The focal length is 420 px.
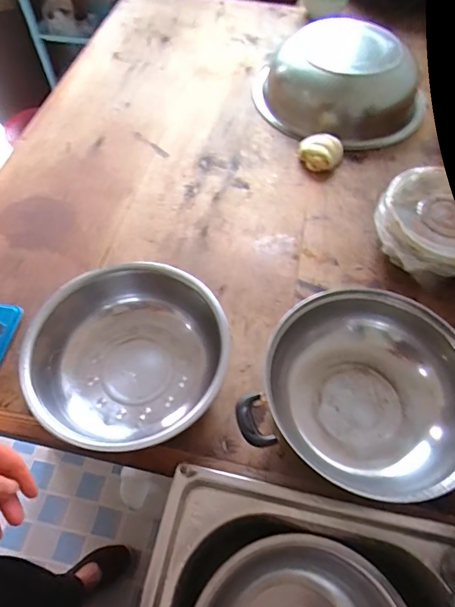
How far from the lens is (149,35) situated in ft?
3.648

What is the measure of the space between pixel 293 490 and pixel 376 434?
0.414 feet

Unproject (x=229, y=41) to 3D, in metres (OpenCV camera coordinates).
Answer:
(0.006, -0.672, 1.074)

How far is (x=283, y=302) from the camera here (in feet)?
2.095

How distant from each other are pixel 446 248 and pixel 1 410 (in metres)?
0.639

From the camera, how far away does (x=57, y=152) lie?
0.829m

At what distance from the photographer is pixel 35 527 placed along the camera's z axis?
1080 millimetres

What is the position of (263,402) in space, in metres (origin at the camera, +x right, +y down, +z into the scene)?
(0.048, 0.130, 0.549)

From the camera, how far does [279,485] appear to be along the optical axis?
50.4cm

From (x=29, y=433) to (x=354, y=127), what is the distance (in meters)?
0.803

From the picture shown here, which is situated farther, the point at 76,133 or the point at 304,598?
the point at 76,133

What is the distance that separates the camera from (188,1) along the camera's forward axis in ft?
3.917

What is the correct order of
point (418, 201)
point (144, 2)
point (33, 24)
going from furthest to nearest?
1. point (33, 24)
2. point (144, 2)
3. point (418, 201)

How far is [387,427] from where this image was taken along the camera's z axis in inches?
20.98

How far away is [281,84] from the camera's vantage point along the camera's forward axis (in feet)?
2.973

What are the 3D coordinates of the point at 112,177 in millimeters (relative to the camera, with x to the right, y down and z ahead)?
(-216, -235, 786)

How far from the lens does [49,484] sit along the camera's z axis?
3.754 feet

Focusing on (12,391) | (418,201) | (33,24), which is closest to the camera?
(12,391)

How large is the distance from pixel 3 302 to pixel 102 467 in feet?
2.319

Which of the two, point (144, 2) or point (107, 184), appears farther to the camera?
point (144, 2)

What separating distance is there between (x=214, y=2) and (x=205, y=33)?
178mm

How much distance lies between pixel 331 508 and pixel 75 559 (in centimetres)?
84.1
